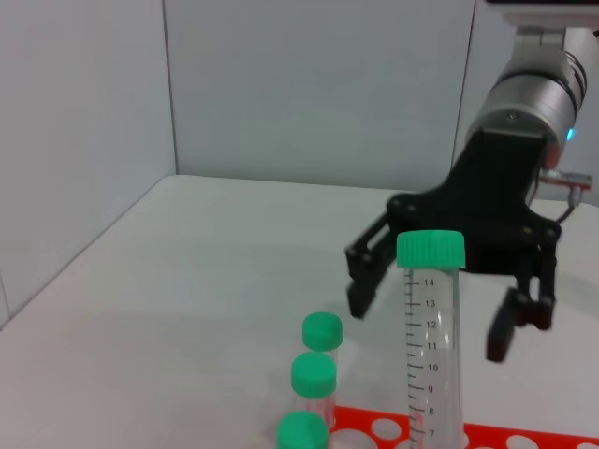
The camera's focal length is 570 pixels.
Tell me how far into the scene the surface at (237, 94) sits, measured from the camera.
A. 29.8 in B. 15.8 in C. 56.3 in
A
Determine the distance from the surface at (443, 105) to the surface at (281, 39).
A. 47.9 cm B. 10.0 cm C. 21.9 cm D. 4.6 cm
C
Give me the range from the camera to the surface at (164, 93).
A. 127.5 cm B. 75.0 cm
B
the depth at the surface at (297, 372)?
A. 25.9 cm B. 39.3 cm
A
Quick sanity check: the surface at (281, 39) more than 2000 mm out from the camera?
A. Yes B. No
B
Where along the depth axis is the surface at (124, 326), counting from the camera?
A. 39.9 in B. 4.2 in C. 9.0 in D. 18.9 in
D
